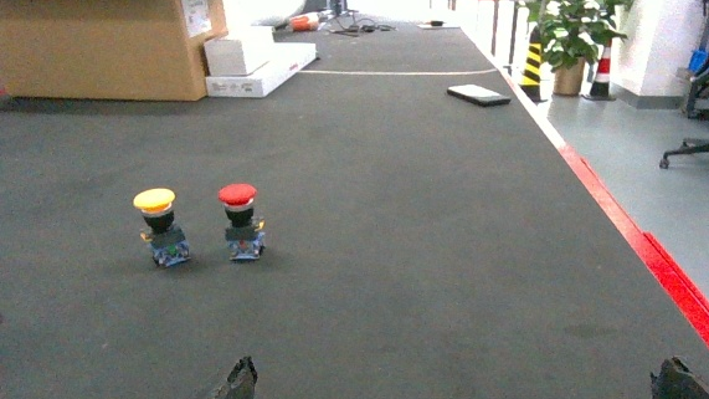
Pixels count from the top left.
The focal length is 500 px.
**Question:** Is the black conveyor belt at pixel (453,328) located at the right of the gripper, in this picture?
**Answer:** Yes

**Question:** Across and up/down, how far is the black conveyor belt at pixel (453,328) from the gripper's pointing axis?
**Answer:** Right 3.1 centimetres, down 21.8 centimetres

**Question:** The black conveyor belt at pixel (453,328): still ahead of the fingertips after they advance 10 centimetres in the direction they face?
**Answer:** Yes

